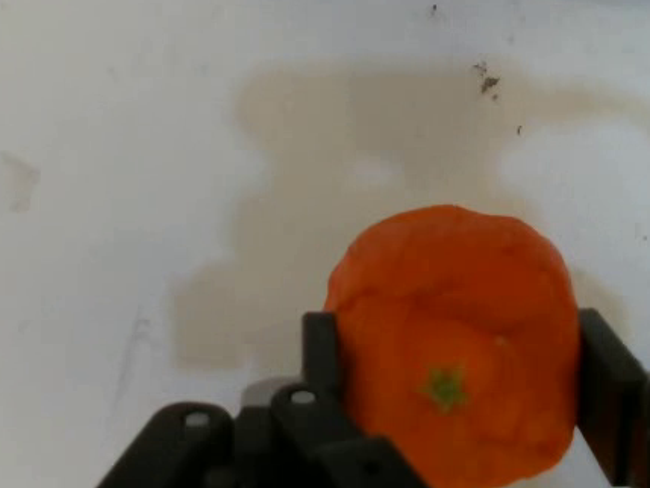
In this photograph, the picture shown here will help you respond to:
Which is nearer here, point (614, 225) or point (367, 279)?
point (367, 279)

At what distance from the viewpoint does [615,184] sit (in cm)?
30.1

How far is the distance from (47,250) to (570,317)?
23.9cm

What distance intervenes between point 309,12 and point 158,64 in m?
0.060

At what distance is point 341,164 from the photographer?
12.67 inches

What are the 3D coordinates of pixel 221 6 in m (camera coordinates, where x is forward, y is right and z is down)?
(0.326, -0.037, -0.086)

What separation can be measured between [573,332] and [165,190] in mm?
202

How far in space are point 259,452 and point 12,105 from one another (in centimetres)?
26.1

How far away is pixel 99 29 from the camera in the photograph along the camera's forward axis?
339 millimetres

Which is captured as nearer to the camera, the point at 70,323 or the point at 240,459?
the point at 240,459

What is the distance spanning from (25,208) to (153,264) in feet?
0.191

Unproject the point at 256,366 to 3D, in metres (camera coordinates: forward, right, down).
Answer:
(0.337, -0.025, 0.045)

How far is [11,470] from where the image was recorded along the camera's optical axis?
36.9cm

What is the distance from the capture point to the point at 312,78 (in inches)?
12.64

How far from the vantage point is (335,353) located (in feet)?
0.532

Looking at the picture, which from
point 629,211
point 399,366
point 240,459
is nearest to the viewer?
point 240,459

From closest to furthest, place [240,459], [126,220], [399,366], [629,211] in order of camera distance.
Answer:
[240,459], [399,366], [629,211], [126,220]

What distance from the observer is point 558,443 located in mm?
166

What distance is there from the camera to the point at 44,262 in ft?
1.166

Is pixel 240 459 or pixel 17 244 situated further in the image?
pixel 17 244

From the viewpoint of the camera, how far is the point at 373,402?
0.164m

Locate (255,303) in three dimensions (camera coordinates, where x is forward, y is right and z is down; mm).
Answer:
(335, -25, 22)
